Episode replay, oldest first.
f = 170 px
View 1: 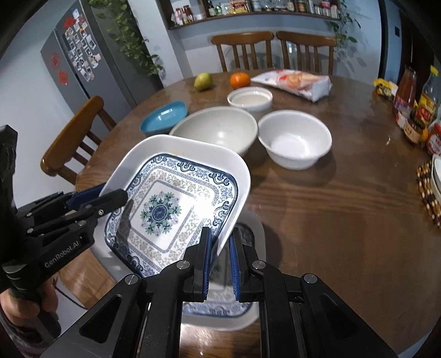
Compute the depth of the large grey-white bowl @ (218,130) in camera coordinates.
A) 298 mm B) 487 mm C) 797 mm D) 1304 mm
A

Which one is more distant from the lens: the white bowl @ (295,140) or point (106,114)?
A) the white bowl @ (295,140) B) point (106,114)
B

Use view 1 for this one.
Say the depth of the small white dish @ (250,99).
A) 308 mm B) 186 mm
A

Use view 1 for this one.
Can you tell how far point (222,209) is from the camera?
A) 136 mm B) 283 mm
A

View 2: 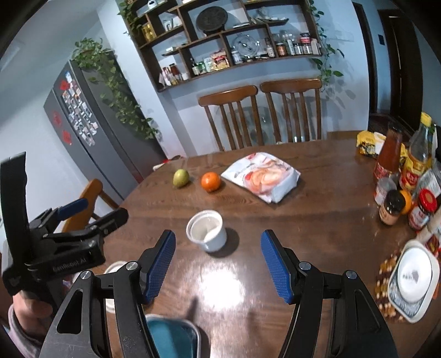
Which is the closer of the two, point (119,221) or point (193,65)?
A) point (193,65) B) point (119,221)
B

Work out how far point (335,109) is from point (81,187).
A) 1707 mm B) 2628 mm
B

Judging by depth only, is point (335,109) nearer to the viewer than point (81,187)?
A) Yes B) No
A

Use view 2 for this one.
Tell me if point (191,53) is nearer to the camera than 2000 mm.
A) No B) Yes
B

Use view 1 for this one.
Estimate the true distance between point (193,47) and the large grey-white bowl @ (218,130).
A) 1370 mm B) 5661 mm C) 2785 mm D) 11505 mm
A

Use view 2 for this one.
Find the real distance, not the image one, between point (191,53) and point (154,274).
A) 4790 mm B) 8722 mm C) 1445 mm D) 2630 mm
C

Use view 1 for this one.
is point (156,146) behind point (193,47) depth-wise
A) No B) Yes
A

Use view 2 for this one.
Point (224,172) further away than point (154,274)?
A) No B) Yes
B

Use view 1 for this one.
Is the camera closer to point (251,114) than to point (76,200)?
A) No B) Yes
A

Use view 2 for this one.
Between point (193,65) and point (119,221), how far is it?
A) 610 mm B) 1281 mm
B

